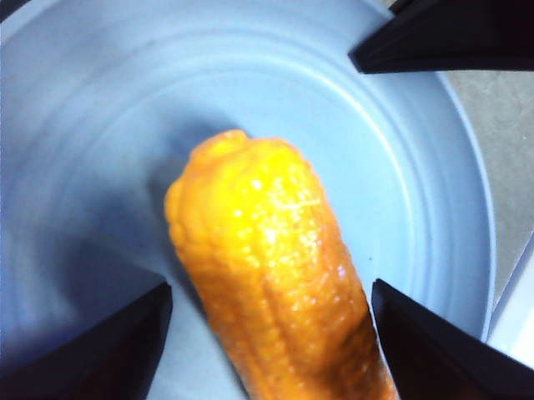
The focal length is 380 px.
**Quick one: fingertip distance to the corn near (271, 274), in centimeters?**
approx. 2.8 cm

